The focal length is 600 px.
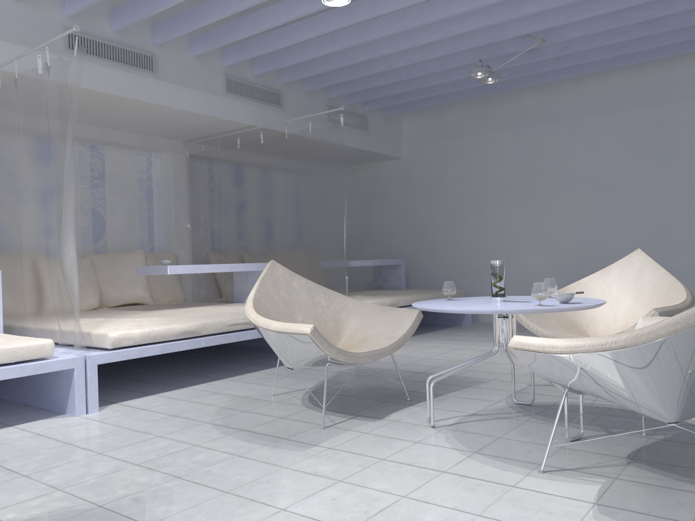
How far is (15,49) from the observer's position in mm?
3816

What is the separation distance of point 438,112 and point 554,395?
4734 millimetres

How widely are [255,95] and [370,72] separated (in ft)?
3.53

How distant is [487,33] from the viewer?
482cm

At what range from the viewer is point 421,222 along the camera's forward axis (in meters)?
7.35

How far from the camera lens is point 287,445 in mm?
2433

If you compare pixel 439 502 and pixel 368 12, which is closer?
pixel 439 502

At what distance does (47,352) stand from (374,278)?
15.2ft

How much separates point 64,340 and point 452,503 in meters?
2.26

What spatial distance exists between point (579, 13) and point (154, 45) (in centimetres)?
319

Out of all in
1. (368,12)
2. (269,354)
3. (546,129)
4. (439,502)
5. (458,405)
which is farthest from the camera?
(546,129)

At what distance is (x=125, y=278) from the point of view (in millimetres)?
5326

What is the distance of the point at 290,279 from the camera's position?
335cm

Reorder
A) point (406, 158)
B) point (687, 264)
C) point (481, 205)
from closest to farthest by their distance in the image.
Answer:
point (687, 264) → point (481, 205) → point (406, 158)

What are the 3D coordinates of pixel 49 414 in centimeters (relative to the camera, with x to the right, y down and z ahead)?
(-152, 79, 308)

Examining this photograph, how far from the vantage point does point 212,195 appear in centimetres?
581

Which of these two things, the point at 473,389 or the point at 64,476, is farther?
the point at 473,389

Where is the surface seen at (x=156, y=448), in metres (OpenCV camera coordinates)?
(-0.78, 0.76, 2.44)

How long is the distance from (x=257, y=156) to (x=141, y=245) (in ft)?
4.94

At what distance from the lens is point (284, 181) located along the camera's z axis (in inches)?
206

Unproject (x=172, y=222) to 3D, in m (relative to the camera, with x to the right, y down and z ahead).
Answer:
(-1.73, -0.37, 5.97)

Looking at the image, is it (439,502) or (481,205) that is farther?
(481,205)

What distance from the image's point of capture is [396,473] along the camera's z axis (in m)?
2.07
